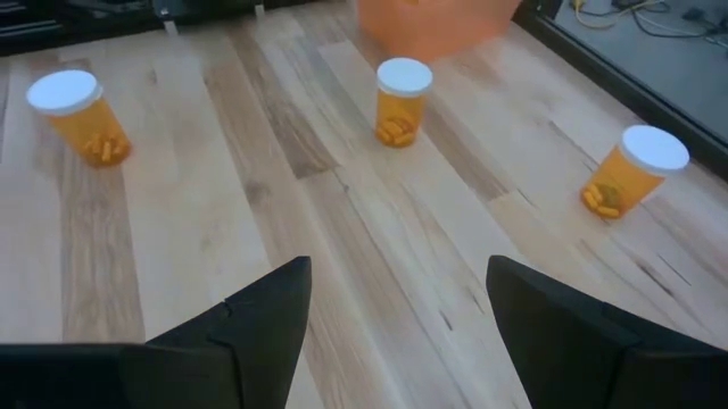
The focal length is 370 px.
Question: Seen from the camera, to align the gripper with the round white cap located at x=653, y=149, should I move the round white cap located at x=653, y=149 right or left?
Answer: left

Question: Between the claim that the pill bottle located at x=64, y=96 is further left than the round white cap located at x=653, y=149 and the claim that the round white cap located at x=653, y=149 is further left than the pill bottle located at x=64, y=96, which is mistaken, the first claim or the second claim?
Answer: the second claim

